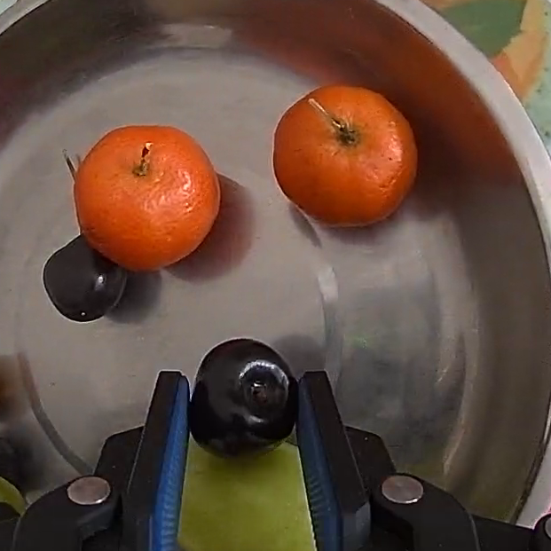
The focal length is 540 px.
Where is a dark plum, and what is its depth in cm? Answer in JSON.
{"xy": [244, 409], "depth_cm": 11.7}
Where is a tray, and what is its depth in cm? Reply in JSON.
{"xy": [506, 137], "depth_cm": 11.2}
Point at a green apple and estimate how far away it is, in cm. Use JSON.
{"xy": [253, 514], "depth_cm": 11.7}
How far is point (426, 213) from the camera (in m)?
0.144
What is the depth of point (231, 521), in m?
0.119
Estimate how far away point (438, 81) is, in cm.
12.6
